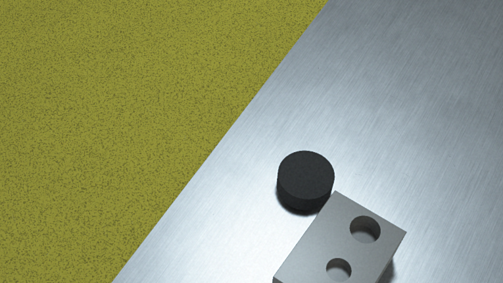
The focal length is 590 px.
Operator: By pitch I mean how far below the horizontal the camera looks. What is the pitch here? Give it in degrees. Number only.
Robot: 56
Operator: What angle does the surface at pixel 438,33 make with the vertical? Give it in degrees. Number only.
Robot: 90
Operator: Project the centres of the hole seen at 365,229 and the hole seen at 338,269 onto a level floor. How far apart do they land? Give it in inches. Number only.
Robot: 1.6
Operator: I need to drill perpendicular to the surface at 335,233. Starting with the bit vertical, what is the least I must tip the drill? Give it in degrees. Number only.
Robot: 0
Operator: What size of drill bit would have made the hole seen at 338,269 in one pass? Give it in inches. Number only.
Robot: 0.7
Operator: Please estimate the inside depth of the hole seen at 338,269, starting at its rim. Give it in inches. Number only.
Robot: 0.4
